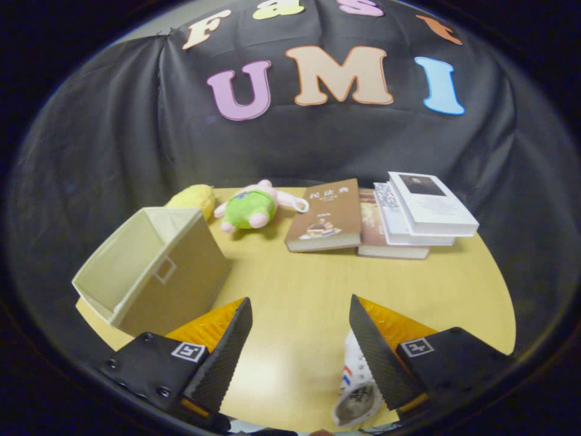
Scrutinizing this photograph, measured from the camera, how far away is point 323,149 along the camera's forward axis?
2.454 ft

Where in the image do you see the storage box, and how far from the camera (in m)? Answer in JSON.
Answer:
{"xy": [152, 272], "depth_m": 0.222}

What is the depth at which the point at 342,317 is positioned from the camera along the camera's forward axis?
0.999 feet

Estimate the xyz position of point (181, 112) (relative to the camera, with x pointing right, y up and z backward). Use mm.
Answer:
(-553, 607, -751)

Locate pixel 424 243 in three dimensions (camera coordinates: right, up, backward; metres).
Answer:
(0.292, -0.060, -0.361)

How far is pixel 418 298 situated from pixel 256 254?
1.237ft

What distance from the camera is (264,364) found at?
9.59 inches

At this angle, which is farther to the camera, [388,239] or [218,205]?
[218,205]

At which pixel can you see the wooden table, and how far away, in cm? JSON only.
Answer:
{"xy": [304, 284], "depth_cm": 37.8}

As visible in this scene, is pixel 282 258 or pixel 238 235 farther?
pixel 238 235

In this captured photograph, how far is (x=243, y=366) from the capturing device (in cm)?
24.4

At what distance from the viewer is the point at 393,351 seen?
6.4cm

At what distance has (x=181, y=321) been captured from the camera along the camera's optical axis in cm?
26.1

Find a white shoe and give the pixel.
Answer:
(356, 393)

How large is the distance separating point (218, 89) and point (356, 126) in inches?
24.75

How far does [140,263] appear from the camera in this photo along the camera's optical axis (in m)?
0.36

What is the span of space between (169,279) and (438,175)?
36.43 inches

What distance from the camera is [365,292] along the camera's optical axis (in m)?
0.34

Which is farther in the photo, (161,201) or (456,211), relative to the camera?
(161,201)

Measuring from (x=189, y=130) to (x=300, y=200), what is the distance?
0.75m
